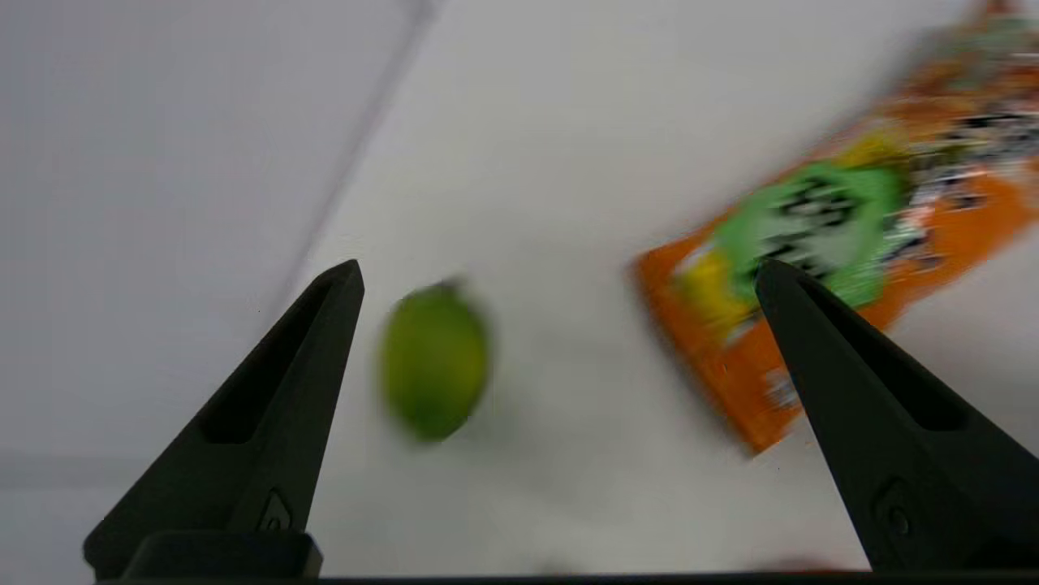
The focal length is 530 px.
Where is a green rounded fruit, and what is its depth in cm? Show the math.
Pixel: (434, 358)
Edge pixels: (434, 285), (434, 440)
Size in the image = 440 - 285 = 155 px
True size ≈ 8.5 cm
Depth = focal length × true size / size in the image = 530 × 8.5 / 155 = 29.1 cm
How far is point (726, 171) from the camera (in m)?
0.284
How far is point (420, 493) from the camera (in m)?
0.306
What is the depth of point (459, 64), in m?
0.395
